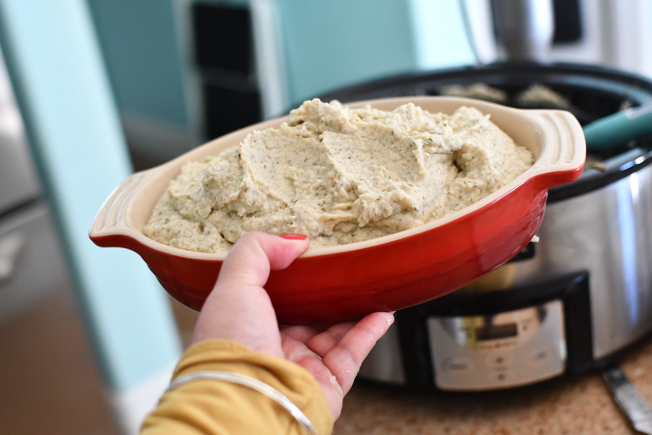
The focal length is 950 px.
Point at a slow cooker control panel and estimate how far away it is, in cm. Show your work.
Pixel: (498, 348)
Edges: (433, 357), (565, 337)
Span in the image = √((565 − 433)² + (357 − 337)²) = 134 px
Real span ≈ 10.3 cm
Distance = focal length × real span ÷ span in the image = 950 × 10.3 ÷ 134 = 73.0 cm
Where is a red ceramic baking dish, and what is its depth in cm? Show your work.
Pixel: (379, 256)
Edges: (93, 241), (579, 174)
Span in the image = √((579 − 93)² + (241 − 174)²) = 491 px
Real span ≈ 28.5 cm
Distance = focal length × real span ÷ span in the image = 950 × 28.5 ÷ 491 = 55.1 cm
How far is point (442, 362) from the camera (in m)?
0.744
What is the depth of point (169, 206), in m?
0.640
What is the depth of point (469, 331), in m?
0.726
